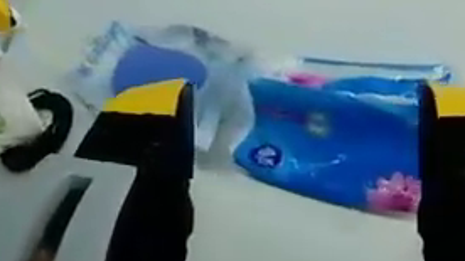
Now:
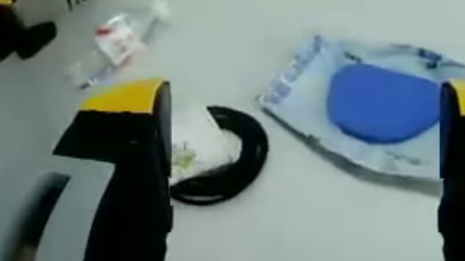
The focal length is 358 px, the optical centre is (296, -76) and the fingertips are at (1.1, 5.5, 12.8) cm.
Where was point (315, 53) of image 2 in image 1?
[112, 38]
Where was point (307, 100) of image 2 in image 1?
[100, 78]
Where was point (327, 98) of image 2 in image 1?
[113, 76]
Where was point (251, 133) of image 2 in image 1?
[60, 110]
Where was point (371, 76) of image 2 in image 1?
[150, 55]
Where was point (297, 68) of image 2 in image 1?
[97, 51]
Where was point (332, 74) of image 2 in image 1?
[120, 55]
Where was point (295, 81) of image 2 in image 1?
[95, 63]
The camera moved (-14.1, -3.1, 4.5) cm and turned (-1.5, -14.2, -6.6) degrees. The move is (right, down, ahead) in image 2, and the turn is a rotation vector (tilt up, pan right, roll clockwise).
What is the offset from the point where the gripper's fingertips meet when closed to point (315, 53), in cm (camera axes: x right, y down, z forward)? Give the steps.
Same point in image 1: (112, 38)
Lens distortion: too large to triangulate
Estimated depth: about 33.4 cm
Right of the camera: about 1.9 cm
Down from the camera: about 12.6 cm
Offset = (right, down, depth) - fingertips = (1.9, 12.6, 33.4) - (1.1, 5.5, 12.8) = (0.8, 7.1, 20.6) cm
If I closed now, would that point be between the fingertips? no
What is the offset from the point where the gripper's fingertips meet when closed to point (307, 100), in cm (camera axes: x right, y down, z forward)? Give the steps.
Same point in image 1: (100, 78)
Lens distortion: too large to triangulate
Estimated depth: about 29.4 cm
Right of the camera: about 1.0 cm
Down from the camera: about 15.8 cm
Offset = (right, down, depth) - fingertips = (1.0, 15.8, 29.4) - (1.1, 5.5, 12.8) = (-0.1, 10.3, 16.6) cm
If I closed now, would that point be between the fingertips? no
